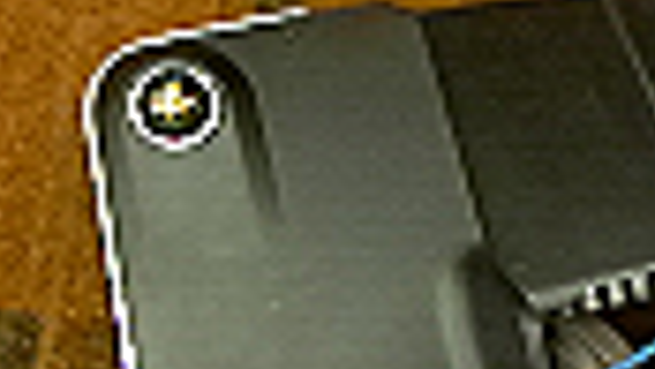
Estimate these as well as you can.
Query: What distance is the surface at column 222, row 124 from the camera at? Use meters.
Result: Around 0.439 m.
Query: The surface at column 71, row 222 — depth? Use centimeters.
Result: Its depth is about 69.7 cm.
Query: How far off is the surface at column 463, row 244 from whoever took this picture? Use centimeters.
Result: That's 42.2 cm.
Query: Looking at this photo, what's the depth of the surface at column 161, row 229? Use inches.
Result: The surface at column 161, row 229 sits about 16.6 in away.
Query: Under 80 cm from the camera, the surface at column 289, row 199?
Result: yes
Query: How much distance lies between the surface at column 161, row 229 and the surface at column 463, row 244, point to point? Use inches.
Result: The distance is about 7.2 in.
